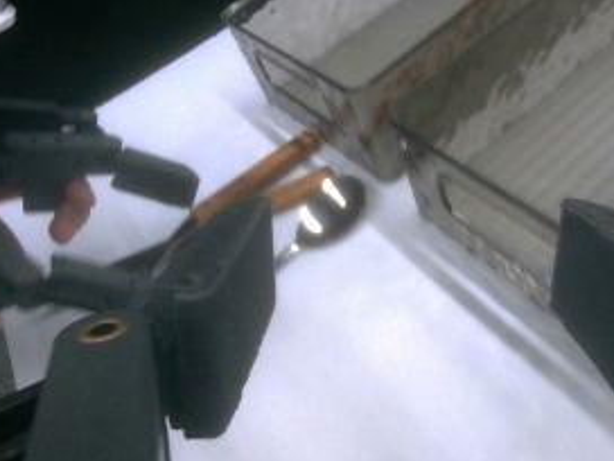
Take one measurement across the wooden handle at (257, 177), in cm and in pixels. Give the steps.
Actual size ≈ 9.9 cm
Opposite edges: (194, 222), (318, 135)
Size in pixels = sqrt((318 - 194)^2 + (222 - 135)^2) = 151 px
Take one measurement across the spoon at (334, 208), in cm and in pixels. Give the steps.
Actual size ≈ 5.9 cm
Opposite edges: (296, 254), (358, 180)
Size in pixels = sqrt((358 - 296)^2 + (254 - 180)^2) = 97 px
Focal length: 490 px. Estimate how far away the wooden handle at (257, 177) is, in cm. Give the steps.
Depth = focal length * actual size / size in pixels = 490 * 9.9 / 151 = 32.1 cm
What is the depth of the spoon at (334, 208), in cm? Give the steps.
Depth = focal length * actual size / size in pixels = 490 * 5.9 / 97 = 29.8 cm
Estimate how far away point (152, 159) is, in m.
0.25
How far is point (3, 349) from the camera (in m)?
1.14
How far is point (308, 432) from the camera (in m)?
0.23
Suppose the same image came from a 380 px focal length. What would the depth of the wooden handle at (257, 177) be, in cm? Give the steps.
Depth = focal length * actual size / size in pixels = 380 * 9.9 / 151 = 24.9 cm
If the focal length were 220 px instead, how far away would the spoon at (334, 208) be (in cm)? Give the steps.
Depth = focal length * actual size / size in pixels = 220 * 5.9 / 97 = 13.4 cm
